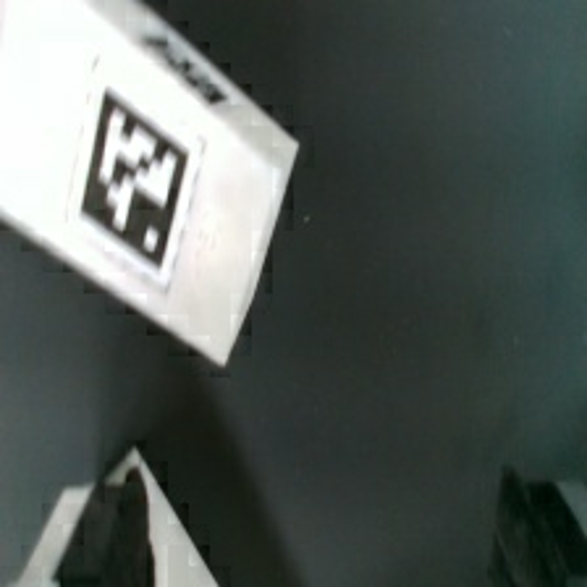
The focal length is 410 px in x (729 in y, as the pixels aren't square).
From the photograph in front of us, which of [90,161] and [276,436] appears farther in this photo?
[276,436]

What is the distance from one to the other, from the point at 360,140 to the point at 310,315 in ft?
0.129

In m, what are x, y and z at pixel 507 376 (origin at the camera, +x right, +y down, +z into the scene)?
(0.083, 0.019, 0.165)

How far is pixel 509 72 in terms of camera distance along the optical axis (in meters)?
0.137

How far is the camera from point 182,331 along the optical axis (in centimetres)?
10.9

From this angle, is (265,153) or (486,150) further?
(486,150)

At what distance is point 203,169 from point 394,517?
122 mm

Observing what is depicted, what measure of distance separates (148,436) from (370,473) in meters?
0.088

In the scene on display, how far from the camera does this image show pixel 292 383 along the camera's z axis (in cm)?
15.6

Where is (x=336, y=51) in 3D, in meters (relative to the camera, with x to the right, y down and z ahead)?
(0.012, -0.042, 0.130)

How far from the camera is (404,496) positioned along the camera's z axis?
174 mm

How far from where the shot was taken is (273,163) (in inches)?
4.09

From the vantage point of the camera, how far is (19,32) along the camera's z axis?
89 mm

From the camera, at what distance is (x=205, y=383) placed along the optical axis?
153mm

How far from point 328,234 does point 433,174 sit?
3.8cm

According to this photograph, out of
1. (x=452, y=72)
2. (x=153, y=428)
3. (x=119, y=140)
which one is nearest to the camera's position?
(x=119, y=140)

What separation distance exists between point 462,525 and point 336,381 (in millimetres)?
72

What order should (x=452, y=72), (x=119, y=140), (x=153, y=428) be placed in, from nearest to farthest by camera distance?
(x=119, y=140) < (x=452, y=72) < (x=153, y=428)

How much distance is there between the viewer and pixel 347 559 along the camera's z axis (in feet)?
0.586

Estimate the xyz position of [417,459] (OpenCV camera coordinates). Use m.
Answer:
(0.049, 0.039, 0.170)

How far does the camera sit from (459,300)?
15.4 centimetres

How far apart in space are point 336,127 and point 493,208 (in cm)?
6.0
